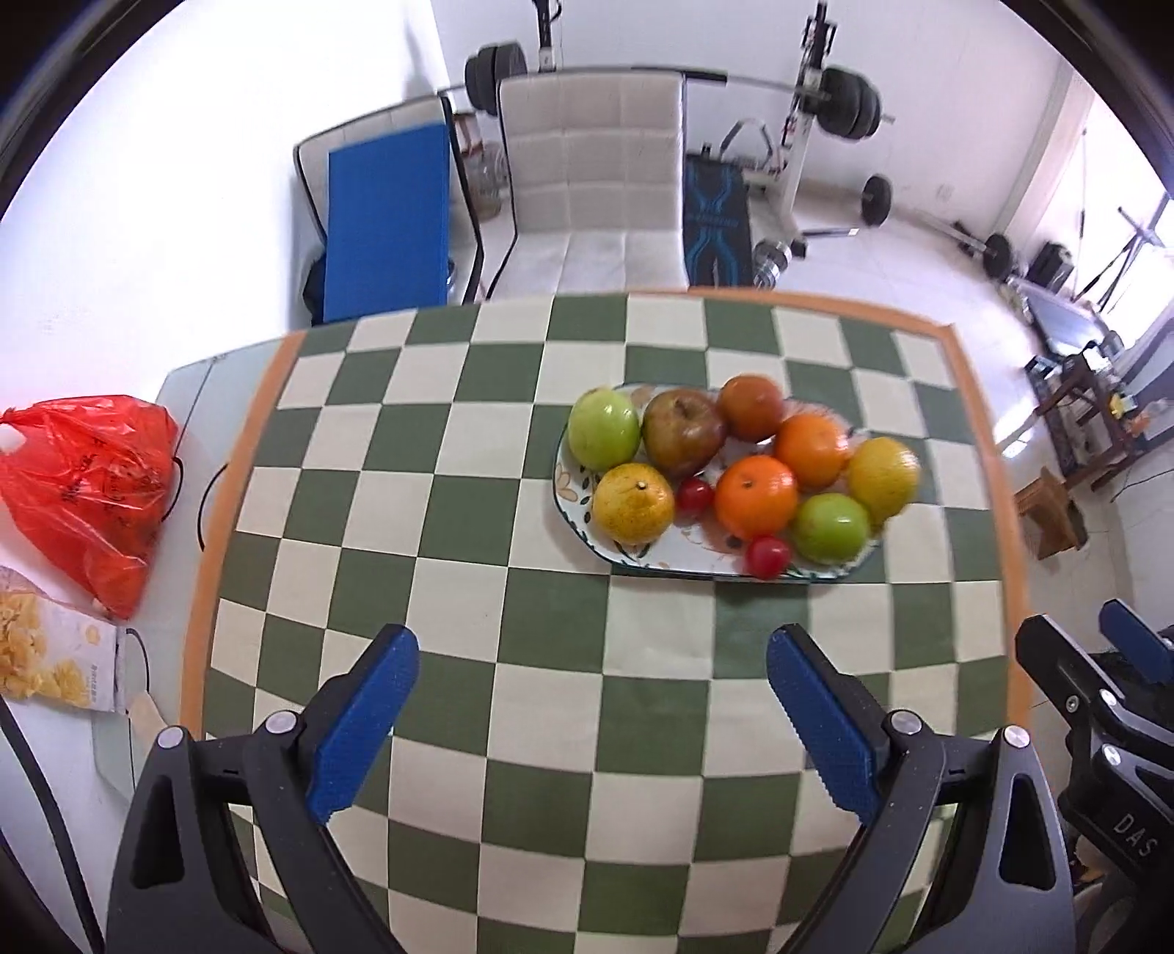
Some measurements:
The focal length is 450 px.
(1) The dark red apple near [684, 431] wider than 4 cm? Return a boolean.
Solution: True
(2) The padded chair near [591, 177] is the target. Does the oval patterned plate near [661, 562] need to go farther from the camera or closer to it to reach it? Answer with one word.
Solution: Farther
(3) Moving the padded chair near [591, 177] toward the dark red apple near [684, 431]: up or down, as seen in the picture?
Solution: Down
(4) To get the oval patterned plate near [661, 562] onto the padded chair near [591, 177], is the required image direction down or up?
Solution: Up
(5) Moving the dark red apple near [684, 431] so it sits at the padded chair near [591, 177]: farther from the camera, or closer to the camera?
Solution: Farther
